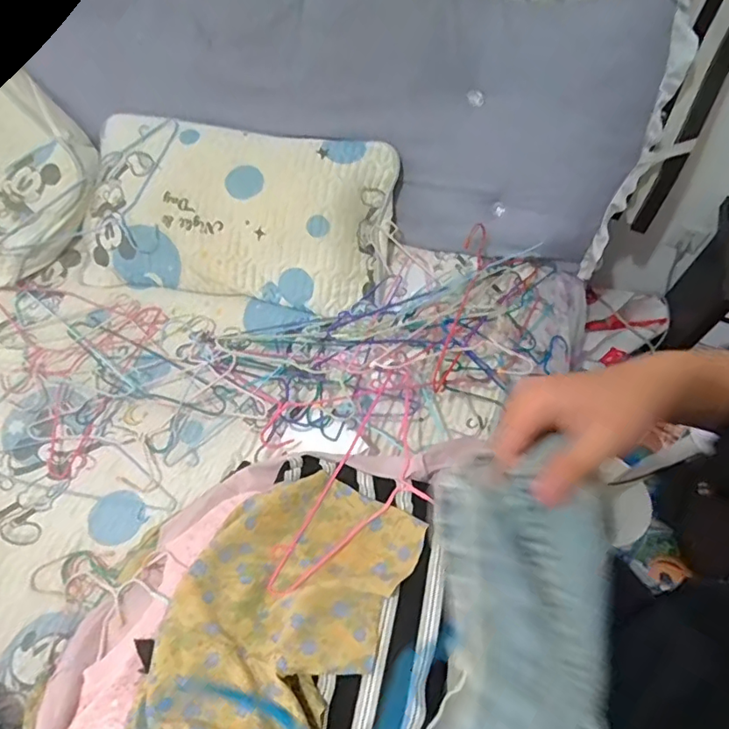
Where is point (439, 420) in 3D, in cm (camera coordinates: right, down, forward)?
(13.5, 10.0, 100.6)

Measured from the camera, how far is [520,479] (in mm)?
300

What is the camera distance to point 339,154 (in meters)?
1.161

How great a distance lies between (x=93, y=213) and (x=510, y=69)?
903 mm

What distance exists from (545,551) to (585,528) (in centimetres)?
3.2

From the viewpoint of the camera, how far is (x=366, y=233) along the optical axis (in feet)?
3.836

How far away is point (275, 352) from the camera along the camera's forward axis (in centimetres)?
109.4

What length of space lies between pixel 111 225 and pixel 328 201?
1.471ft

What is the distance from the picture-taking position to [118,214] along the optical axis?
44.85 inches

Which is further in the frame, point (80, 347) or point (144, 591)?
point (80, 347)

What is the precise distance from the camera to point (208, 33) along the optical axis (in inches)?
49.56

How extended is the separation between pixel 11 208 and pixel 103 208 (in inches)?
7.05

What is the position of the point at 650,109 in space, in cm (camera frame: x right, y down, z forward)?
(55.8, -49.8, 109.0)

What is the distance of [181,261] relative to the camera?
114.4cm

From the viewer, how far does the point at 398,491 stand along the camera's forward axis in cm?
83.8

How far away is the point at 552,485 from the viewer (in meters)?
0.295

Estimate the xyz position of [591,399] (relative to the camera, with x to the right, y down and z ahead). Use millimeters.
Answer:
(133, 21, 327)

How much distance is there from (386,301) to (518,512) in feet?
2.896

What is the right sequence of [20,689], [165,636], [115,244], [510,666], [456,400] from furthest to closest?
[115,244], [456,400], [20,689], [165,636], [510,666]

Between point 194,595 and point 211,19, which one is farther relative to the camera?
point 211,19

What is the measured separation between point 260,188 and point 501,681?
41.90 inches

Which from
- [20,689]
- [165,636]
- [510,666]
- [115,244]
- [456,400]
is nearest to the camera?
[510,666]

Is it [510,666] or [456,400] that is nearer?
[510,666]
